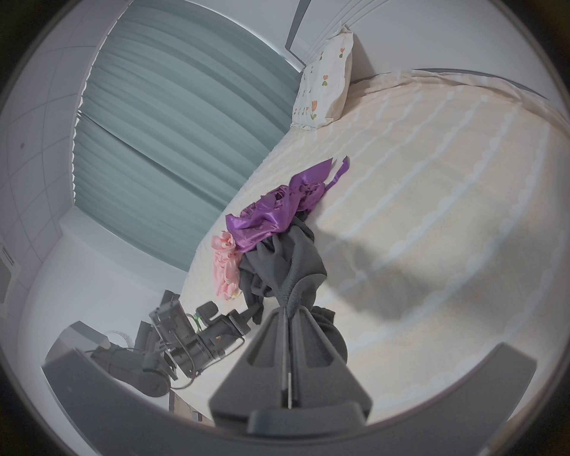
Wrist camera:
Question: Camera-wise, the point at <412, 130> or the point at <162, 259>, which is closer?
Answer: the point at <412, 130>

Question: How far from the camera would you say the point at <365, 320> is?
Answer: 157 mm

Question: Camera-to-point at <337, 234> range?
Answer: 262 mm

